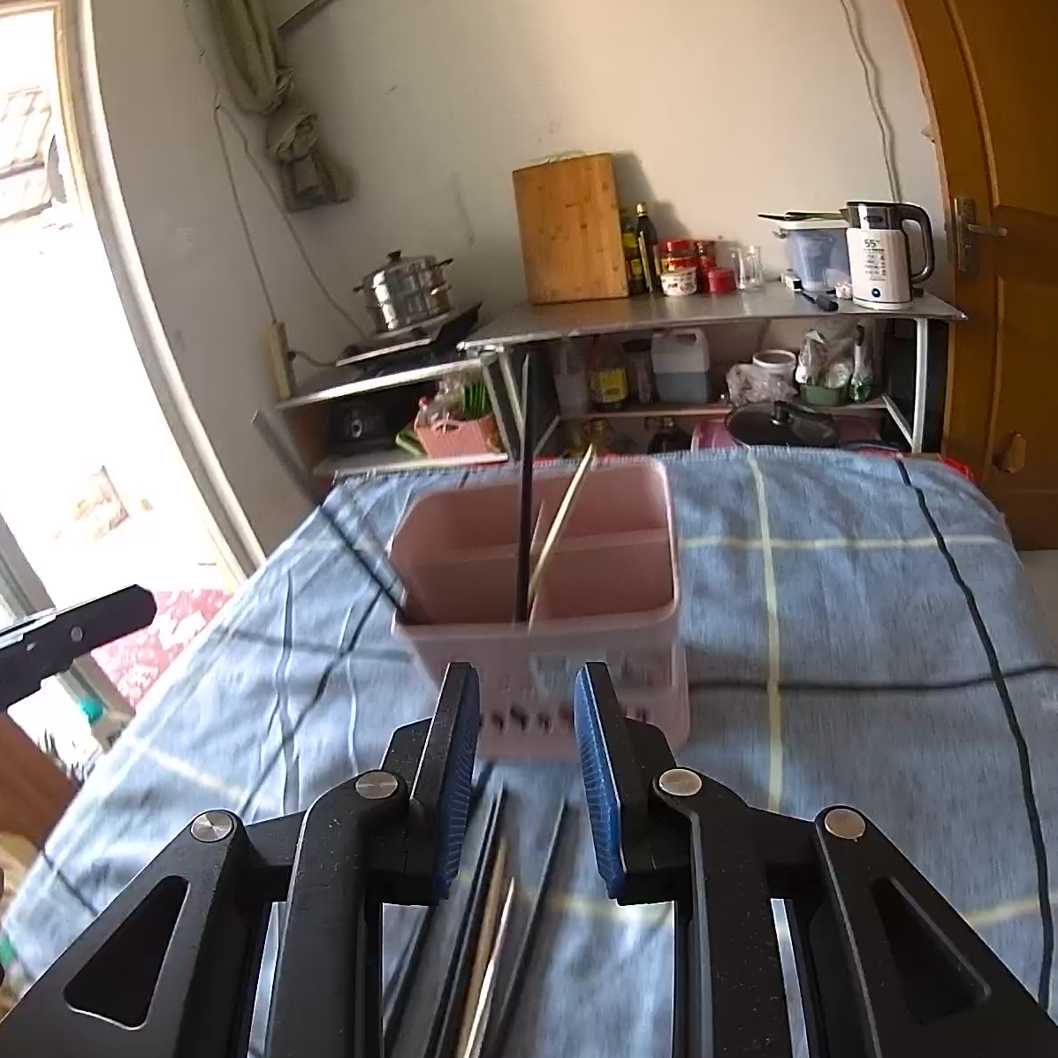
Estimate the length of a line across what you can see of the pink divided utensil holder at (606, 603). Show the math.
Actual size ~ 15.1 cm
Opposite edges: (394, 631), (679, 601)
Size in pixels = sqrt((679 - 394)**2 + (631 - 601)**2) = 287 px
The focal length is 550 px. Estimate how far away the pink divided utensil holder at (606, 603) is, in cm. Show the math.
Depth = focal length * actual size / size in pixels = 550 * 15.1 / 287 = 28.9 cm
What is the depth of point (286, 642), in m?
0.467
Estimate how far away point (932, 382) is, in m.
1.040
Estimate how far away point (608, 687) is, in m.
0.110
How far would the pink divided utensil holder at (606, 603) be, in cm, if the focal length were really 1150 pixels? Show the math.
Depth = focal length * actual size / size in pixels = 1150 * 15.1 / 287 = 60.5 cm
